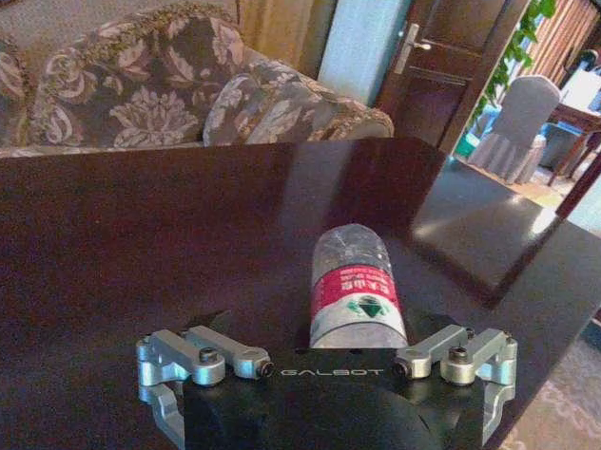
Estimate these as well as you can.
What depth would a depth sensor at the camera report for the spot at 331,60, in feet?
7.3 ft or so.
Please compute the straight-line distance between the spot at 535,416 and the spot at 331,60. I need it in feet.
roughly 6.6 ft
Next, the distance between the spot at 104,140 and the spot at 454,108. I need it in feet.
I'd say 6.5 ft.
I'd like the distance from the camera to the spot at 82,15. I need it in feet.
4.1 ft from the camera.
Along the viewing direction, how far away is the spot at 103,379, in feet?
It's roughly 0.7 ft from the lens.
Estimate depth: the spot at 535,416. I need it in feet.
The depth is 4.1 ft.
Find the distance between the spot at 454,108 and the camera. I need it in feet.
Close to 7.6 ft.
